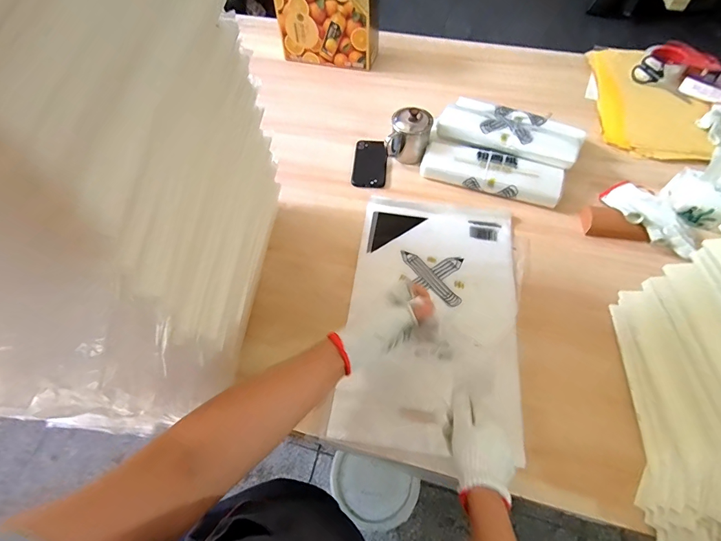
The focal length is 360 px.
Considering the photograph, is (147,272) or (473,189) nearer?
(147,272)

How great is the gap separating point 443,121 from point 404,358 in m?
0.54

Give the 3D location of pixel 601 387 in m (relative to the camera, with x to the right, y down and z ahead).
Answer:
(0.377, 0.183, 0.566)

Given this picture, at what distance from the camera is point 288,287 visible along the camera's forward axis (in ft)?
2.15

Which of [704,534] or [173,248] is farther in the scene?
[704,534]

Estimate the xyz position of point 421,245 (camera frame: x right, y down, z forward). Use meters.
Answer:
(0.122, -0.049, 0.716)

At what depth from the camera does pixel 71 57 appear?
0.20 metres

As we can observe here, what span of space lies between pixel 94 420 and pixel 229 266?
0.32 m

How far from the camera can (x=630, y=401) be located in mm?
541

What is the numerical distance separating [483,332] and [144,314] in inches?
19.42

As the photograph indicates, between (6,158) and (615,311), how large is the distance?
76.5cm

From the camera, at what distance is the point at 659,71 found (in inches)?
35.21

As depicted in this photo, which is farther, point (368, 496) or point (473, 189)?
point (368, 496)

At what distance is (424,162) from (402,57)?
0.49 metres

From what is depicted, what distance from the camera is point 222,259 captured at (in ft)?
1.46

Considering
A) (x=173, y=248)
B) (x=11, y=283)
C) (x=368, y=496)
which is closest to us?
(x=11, y=283)

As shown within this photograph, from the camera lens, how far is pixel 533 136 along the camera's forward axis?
749mm

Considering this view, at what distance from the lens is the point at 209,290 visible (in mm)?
412

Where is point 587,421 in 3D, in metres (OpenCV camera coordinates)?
(0.342, 0.227, 0.544)

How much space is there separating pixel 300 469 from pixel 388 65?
1293 mm

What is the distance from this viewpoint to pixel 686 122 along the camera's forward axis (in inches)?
33.81

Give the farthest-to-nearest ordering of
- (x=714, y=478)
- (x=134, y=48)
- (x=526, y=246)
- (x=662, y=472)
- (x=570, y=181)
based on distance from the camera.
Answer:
(x=570, y=181) > (x=526, y=246) > (x=662, y=472) > (x=714, y=478) > (x=134, y=48)

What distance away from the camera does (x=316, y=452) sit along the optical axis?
122.8 cm
